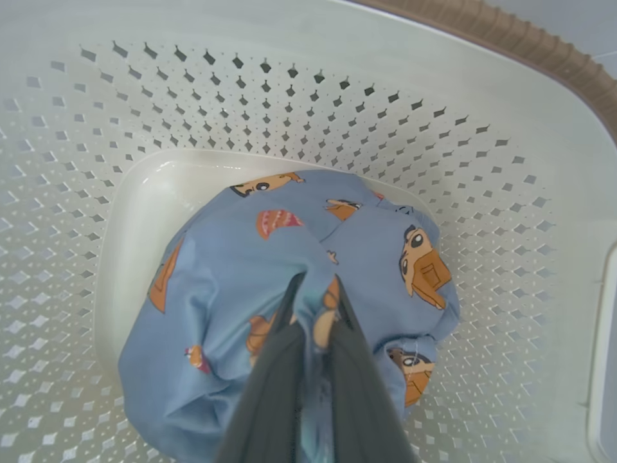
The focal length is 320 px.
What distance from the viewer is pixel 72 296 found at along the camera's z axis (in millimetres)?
207

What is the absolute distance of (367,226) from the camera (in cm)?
17.5

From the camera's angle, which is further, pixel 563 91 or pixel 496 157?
pixel 496 157

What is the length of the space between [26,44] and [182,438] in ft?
0.608

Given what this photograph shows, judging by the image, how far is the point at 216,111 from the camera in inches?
7.02

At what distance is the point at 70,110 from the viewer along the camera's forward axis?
155 millimetres

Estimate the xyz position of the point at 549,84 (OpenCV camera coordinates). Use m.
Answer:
(0.096, -0.058, 0.117)

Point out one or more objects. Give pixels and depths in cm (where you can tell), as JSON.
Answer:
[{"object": "clothes", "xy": [249, 250]}, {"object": "basket", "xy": [107, 96], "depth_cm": 15.7}]

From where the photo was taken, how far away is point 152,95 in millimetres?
163

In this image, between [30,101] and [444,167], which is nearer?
[30,101]

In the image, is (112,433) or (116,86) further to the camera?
(112,433)

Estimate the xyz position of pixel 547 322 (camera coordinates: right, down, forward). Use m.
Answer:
(0.125, 0.048, 0.158)

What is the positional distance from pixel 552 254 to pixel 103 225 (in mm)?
274

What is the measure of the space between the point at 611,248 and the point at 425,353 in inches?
3.82

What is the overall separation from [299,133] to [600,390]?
0.197 meters

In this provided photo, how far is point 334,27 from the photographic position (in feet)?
0.378

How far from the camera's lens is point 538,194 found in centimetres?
15.7

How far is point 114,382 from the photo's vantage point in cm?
21.2
